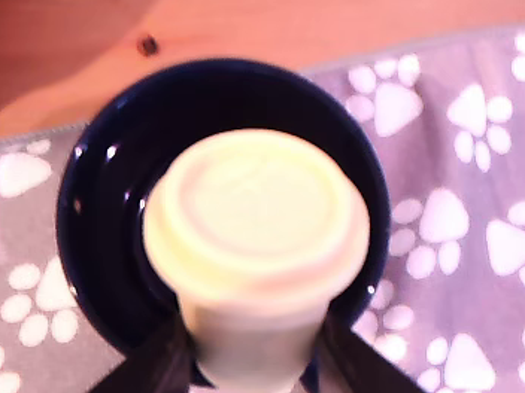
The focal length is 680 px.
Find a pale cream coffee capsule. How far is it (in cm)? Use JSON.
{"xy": [254, 218], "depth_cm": 9.7}
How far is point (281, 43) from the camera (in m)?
0.273
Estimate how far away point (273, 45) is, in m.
0.273
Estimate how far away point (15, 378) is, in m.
0.238
